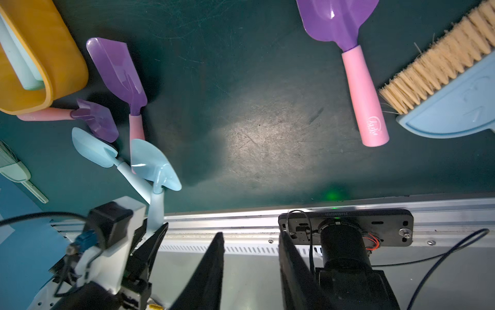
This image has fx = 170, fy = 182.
Of the left or right border of the picture, which does the tan brush at pixel (406, 97) sit away from?
Answer: left
Viewed in portrait after a clockwise quarter-turn, does the tan brush at pixel (406, 97) lie toward the bottom or top?
Answer: bottom
If the gripper closed right now aiming at the purple shovel at pixel (109, 52), on which side of the purple shovel at pixel (109, 52), from the camera's view, would the gripper close, left or right?
Answer: right
Which way, right or left, would I slide the gripper in a photo edit to move it away from the purple shovel at pixel (109, 52)?
Answer: right
